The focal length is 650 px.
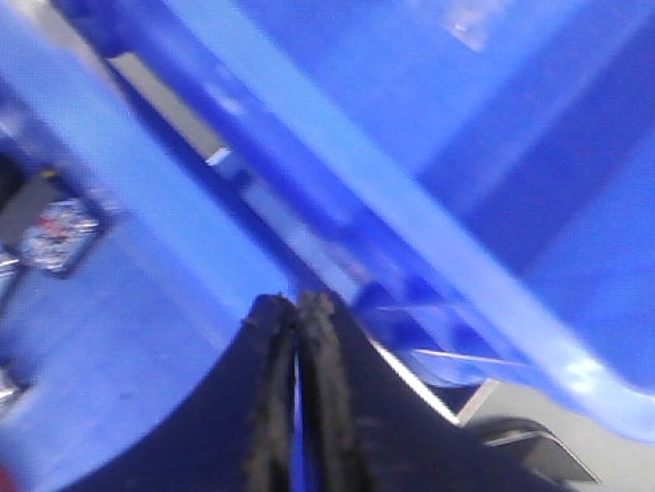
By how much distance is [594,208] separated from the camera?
38.7 centimetres

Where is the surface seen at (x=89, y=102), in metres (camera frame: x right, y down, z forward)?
(-0.068, -0.041, 0.181)

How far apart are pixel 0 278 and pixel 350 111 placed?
0.205 meters

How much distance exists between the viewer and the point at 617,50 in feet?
1.392

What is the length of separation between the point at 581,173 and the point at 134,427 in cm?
29.2

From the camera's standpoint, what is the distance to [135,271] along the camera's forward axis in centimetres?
32.7

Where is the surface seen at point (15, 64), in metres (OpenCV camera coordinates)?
(-0.089, -0.051, 0.178)

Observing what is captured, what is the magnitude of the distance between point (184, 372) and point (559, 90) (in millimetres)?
282

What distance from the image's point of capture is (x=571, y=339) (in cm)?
20.7

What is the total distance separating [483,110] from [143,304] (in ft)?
0.756

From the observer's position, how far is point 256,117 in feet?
0.680

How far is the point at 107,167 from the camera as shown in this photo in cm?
18.0

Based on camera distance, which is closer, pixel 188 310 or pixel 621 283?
pixel 621 283

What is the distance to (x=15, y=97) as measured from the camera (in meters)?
0.181

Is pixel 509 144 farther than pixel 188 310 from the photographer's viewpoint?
Yes

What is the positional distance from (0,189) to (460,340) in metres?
0.213

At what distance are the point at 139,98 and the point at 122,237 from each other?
2.94 inches

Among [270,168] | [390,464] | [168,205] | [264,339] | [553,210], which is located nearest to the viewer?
[390,464]

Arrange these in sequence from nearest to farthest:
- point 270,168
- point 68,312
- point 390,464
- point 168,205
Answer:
point 390,464 → point 168,205 → point 270,168 → point 68,312

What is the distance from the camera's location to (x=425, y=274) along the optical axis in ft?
0.729

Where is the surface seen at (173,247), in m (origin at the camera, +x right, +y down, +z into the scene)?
(-0.043, 0.001, 0.181)

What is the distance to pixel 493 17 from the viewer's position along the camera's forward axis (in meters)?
0.410

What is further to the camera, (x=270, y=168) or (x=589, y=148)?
(x=589, y=148)
